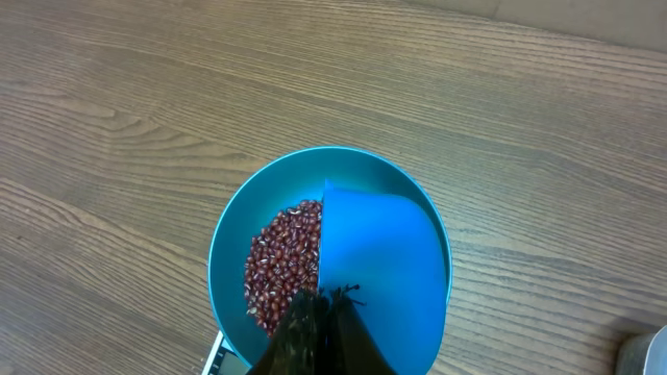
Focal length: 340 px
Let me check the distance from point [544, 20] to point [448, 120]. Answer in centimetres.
About 16.6 centimetres.
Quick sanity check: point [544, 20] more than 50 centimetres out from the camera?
No.
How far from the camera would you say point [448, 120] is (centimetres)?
About 36.0 centimetres.
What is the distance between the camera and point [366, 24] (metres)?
About 0.412 metres.
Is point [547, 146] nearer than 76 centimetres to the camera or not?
Yes.
